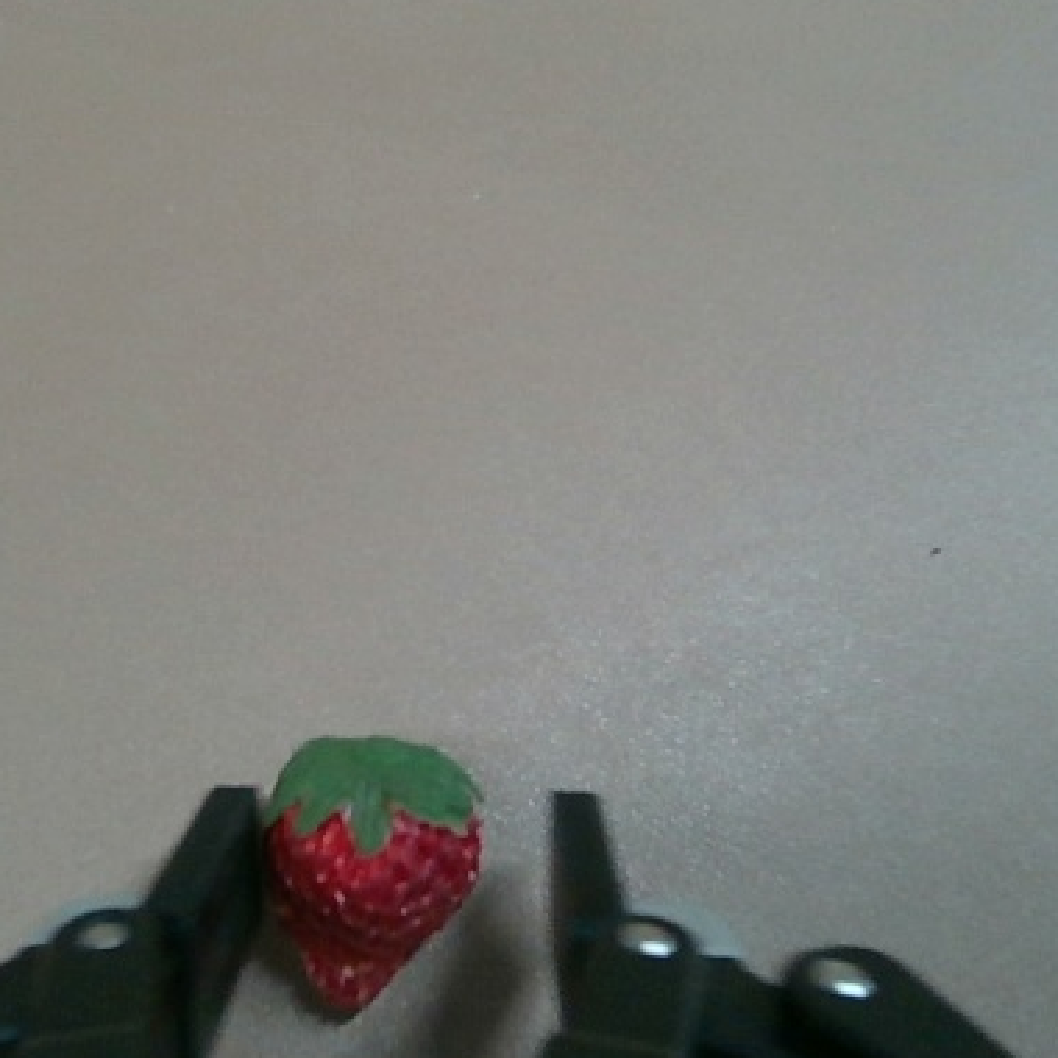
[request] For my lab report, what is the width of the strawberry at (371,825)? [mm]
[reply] 28 millimeters
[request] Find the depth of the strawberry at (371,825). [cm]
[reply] 14.2 centimeters
